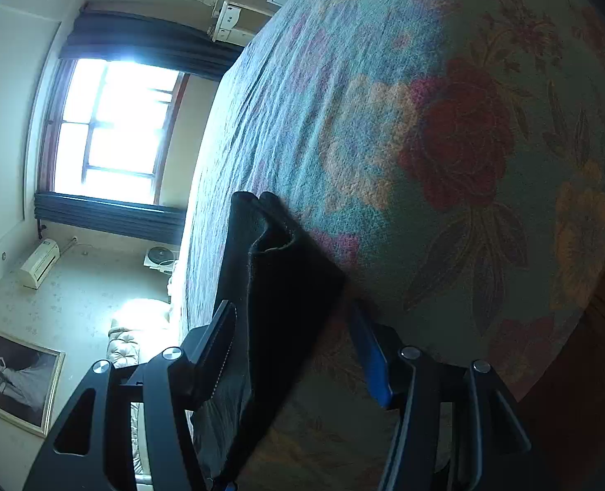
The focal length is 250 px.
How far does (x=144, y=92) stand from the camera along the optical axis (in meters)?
2.489

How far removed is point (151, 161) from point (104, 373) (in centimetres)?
381.2

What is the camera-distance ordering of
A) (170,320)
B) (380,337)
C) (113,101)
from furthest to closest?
1. (113,101)
2. (170,320)
3. (380,337)

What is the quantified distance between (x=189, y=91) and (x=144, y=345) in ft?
10.086

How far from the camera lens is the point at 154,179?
309.4 cm

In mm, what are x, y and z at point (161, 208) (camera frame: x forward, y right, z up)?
(3171, -1994, 517)

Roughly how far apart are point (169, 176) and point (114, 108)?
54.93 inches

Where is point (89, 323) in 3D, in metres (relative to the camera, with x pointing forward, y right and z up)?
(1.857, -2.207, -0.843)

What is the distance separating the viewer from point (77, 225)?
2.592 metres

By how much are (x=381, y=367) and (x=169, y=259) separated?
137.44 inches

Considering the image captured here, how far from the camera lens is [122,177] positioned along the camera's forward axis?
290.3 centimetres

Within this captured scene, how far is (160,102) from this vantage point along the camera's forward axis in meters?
2.666

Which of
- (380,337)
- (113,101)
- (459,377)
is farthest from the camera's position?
(113,101)

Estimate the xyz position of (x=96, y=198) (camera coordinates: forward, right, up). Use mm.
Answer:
(2674, -2905, 648)

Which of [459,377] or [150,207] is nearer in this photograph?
[459,377]

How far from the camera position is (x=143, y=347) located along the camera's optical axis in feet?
5.406

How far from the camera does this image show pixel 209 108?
2891mm

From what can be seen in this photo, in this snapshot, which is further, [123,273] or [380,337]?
[123,273]

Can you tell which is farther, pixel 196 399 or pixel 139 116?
pixel 139 116

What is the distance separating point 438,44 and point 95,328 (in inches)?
117.09

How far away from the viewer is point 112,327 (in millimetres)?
1738

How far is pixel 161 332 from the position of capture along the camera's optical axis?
6.003 feet

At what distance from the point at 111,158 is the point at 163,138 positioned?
0.880 meters
